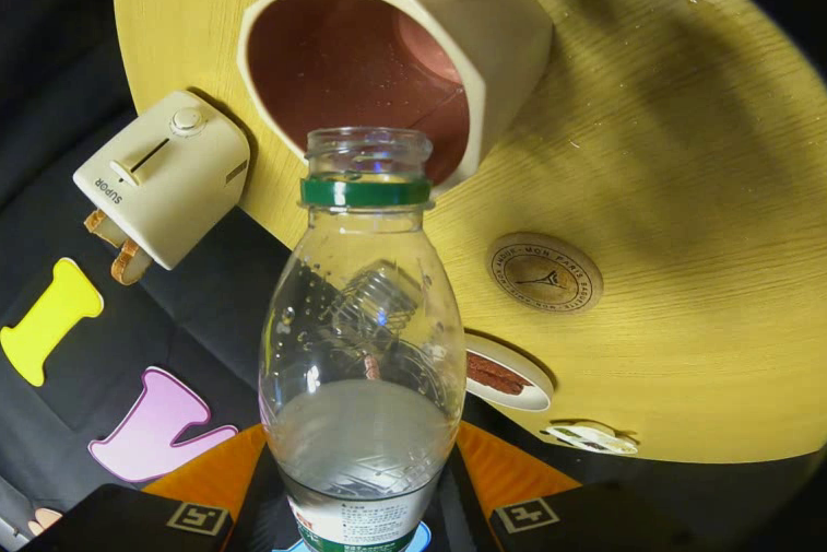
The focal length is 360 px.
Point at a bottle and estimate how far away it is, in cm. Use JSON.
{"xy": [363, 366], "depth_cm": 8.3}
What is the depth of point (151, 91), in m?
0.36
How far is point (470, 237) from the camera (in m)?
0.29
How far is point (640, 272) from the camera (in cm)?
20.2
